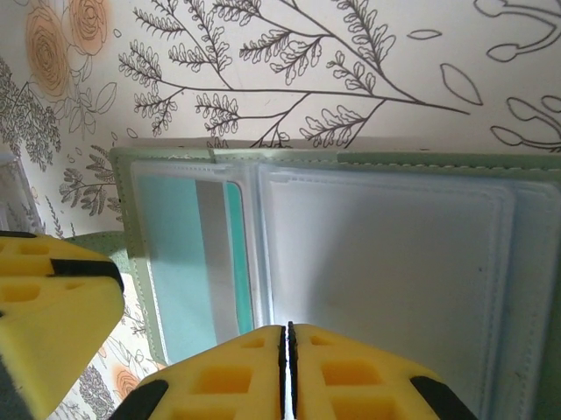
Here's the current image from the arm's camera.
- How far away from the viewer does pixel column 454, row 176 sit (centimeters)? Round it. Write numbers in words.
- seven centimetres
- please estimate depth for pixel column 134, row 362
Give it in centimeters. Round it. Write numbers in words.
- nineteen centimetres
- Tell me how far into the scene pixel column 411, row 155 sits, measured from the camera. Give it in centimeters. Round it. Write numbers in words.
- eight centimetres
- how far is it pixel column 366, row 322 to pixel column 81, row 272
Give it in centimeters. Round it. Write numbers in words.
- ten centimetres
